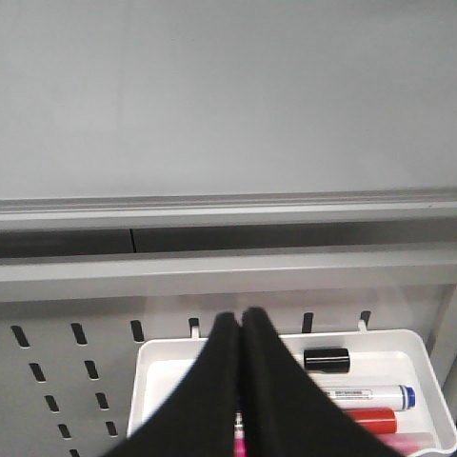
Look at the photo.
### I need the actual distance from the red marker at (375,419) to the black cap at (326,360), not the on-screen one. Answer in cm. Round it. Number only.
5

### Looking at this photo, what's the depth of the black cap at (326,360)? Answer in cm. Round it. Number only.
33

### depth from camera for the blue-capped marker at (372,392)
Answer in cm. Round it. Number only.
31

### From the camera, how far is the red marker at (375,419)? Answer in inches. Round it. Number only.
12

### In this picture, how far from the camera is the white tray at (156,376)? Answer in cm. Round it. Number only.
32

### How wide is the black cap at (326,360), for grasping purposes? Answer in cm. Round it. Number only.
2

